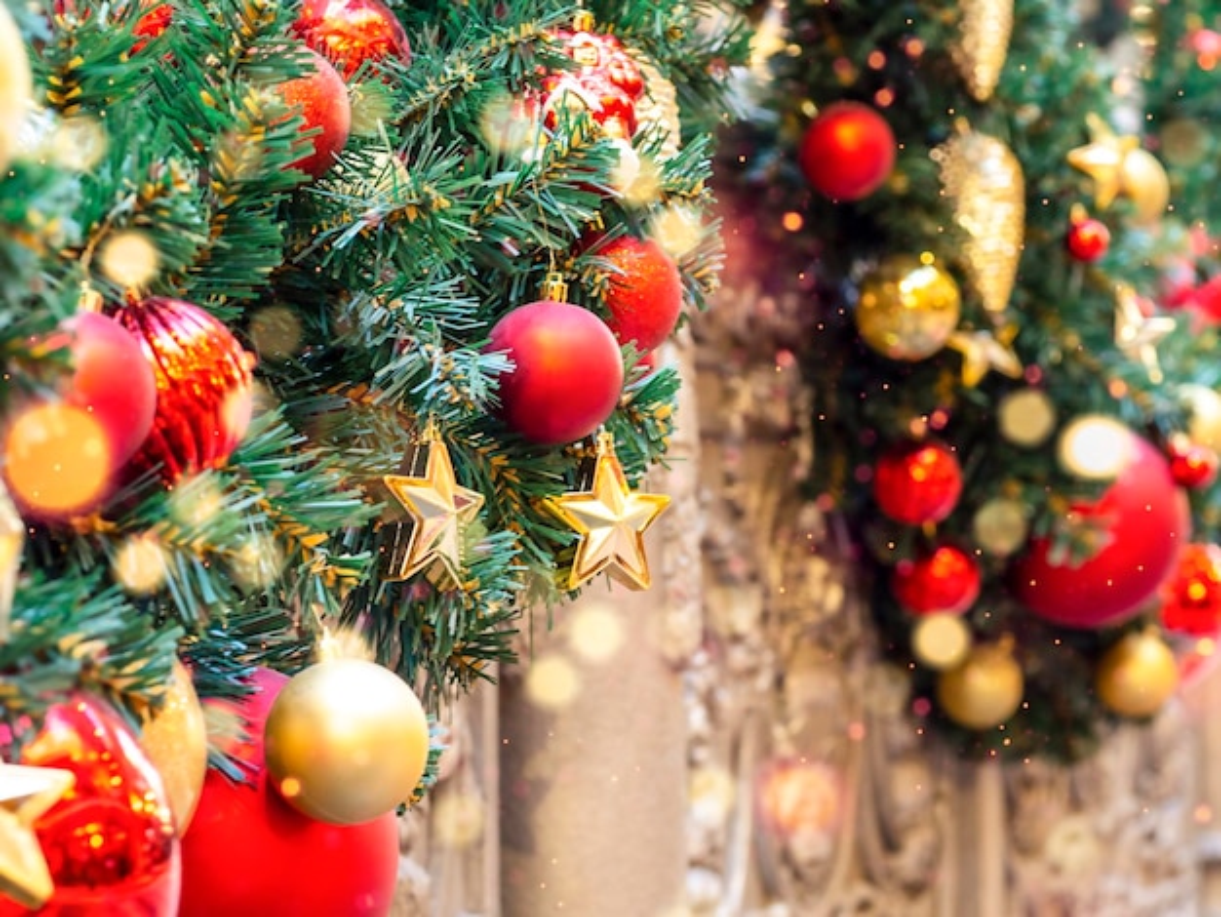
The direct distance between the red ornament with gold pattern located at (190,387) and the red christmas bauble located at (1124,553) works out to 1.152 m.
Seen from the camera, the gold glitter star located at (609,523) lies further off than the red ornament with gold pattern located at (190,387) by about 0.226 m.
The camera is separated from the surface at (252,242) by 1.071 m.
